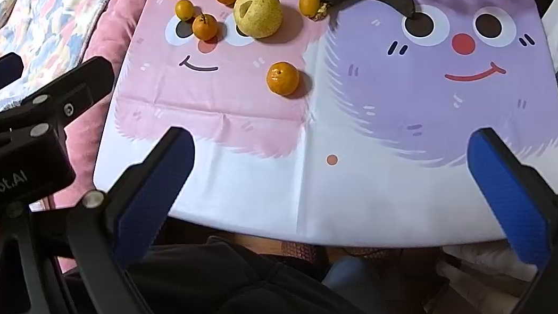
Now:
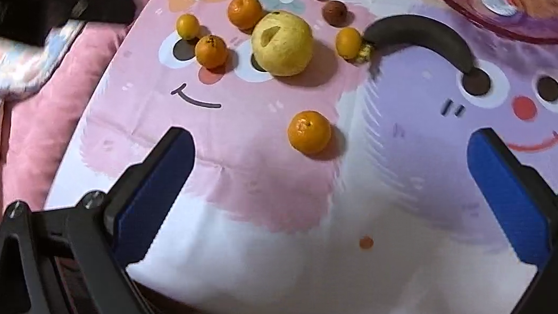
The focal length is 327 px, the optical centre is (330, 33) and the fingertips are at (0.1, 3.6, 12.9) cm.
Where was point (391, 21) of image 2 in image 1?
out of view
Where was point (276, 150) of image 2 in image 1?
[262, 96]
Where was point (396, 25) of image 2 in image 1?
out of view
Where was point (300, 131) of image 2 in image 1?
[275, 79]
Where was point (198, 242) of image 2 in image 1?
[212, 174]
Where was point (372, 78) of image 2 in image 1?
[331, 30]
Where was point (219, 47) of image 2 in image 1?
[210, 23]
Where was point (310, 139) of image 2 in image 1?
[283, 83]
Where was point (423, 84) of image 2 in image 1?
[373, 30]
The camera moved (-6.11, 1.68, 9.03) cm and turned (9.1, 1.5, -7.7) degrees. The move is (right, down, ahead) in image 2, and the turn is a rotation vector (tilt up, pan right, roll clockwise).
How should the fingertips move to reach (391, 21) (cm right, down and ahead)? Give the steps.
Match in image 1: out of view, so can't triangulate
Depth by eye: about 38.0 cm
Right of the camera: about 7.2 cm
Down from the camera: about -1.5 cm
Offset = (right, down, depth) - fingertips = (7.2, -1.5, 38.0) - (0.1, 3.6, 12.9) = (7.1, -5.1, 25.1) cm
Is that point where the fingertips would close? no
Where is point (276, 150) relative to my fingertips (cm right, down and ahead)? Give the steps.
Match in image 1: (262, 96)
Lens distortion: small
Without the rotation = (262, 96) rotated by (-9.1, -1.5, 7.7) degrees = (238, 141)
Parallax in x = 238 - 276 = -38 px
Pixels from centre = 238 - 330 = -92 px
Depth = (focal length * move right - pixels from centre * move ahead) / parallax = (327 * (-6.11) - (-92) * 9.03) / (-38) = (-1997.97 - (-830.76)) / (-38) = -1167.21 / (-38) = 30.7 cm
Right of the camera: about -5.4 cm
Down from the camera: about 11.6 cm
Offset = (right, down, depth) - fingertips = (-5.4, 11.6, 30.7) - (0.1, 3.6, 12.9) = (-5.5, 8.0, 17.8) cm
Is that point where the fingertips would close? no
